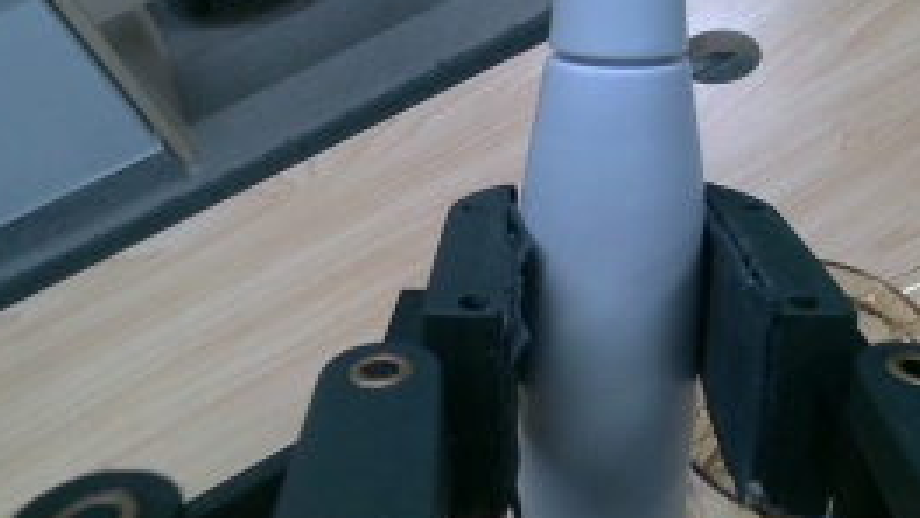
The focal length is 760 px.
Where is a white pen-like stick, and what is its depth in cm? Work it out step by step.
Location: (613, 180)
Endpoints: (526, 205), (701, 207)
Span in the image = sqrt((701 - 526)^2 + (207 - 205)^2) = 175 px
Physical span: about 2.1 cm
Distance from the camera = focal length * physical span / span in the image = 760 * 2.1 / 175 = 9.1 cm
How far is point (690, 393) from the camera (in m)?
0.099
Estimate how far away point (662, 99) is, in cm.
8.7
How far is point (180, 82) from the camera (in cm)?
171.1
